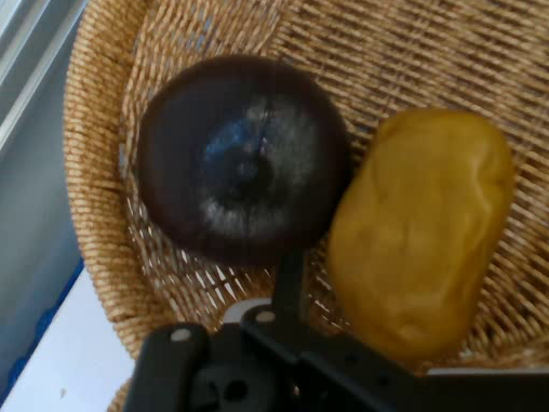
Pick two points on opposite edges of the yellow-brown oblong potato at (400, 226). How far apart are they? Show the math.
Actual span: about 5.5 cm
Endpoints: (338, 206), (491, 256)
Apparent span = sqrt((491 - 338)^2 + (256 - 206)^2) = 161 px
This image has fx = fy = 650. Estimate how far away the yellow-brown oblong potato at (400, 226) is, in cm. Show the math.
Depth = focal length * actual span / apparent span = 650 * 5.5 / 161 = 22.2 cm
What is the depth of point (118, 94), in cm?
25.3
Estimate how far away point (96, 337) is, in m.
0.320
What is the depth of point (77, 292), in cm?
32.2
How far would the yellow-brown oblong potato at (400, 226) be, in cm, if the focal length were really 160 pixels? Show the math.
Depth = focal length * actual span / apparent span = 160 * 5.5 / 161 = 5.5 cm
